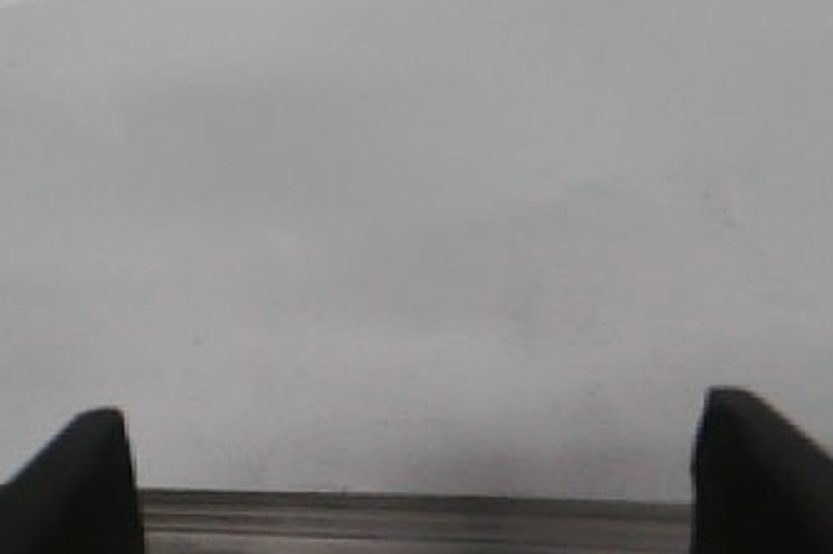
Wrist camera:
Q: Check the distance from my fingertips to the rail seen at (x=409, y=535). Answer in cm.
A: 10.8 cm
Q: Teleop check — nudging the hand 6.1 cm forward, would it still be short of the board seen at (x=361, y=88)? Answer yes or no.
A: yes
